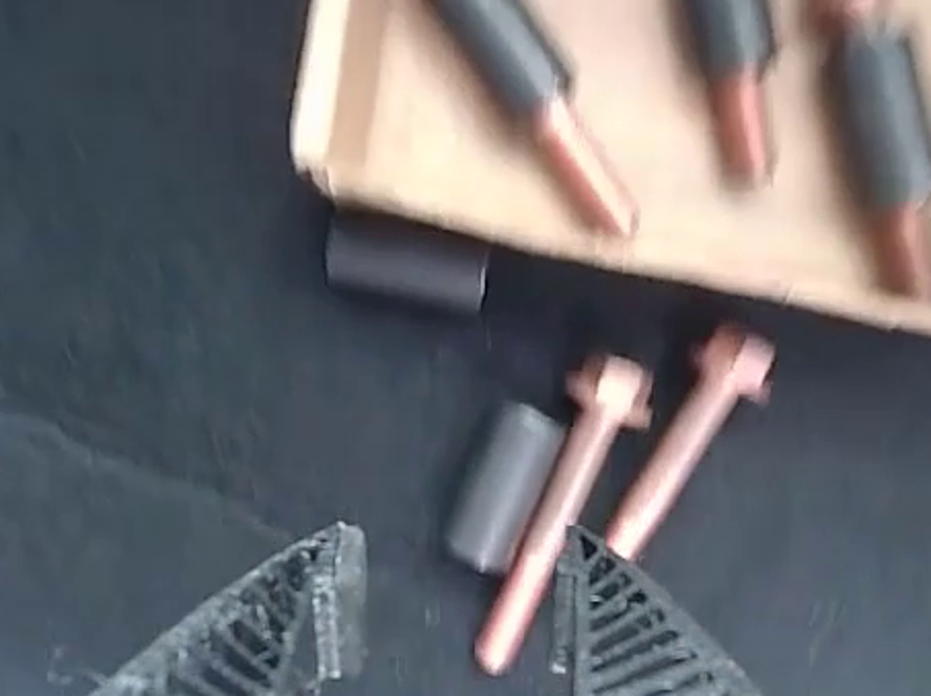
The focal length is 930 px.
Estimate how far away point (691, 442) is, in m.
0.216
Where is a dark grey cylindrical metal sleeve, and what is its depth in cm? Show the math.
Pixel: (506, 477)
Endpoints: (467, 566), (537, 410)
Span in the image = sqrt((537 - 467)**2 + (566 - 410)**2) = 171 px
Actual span ~ 4.1 cm
Distance from the camera = focal length * actual span / span in the image = 930 * 4.1 / 171 = 22.3 cm
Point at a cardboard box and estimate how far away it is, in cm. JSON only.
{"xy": [397, 130], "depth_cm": 21.8}
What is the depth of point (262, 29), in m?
0.230
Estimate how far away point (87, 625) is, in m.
0.243
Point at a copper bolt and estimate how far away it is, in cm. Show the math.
Pixel: (611, 387)
Endpoints: (525, 636), (623, 359)
Span in the image = sqrt((623 - 525)**2 + (636 - 359)**2) = 294 px
Actual span ~ 7.3 cm
Distance from the camera = focal length * actual span / span in the image = 930 * 7.3 / 294 = 23.1 cm
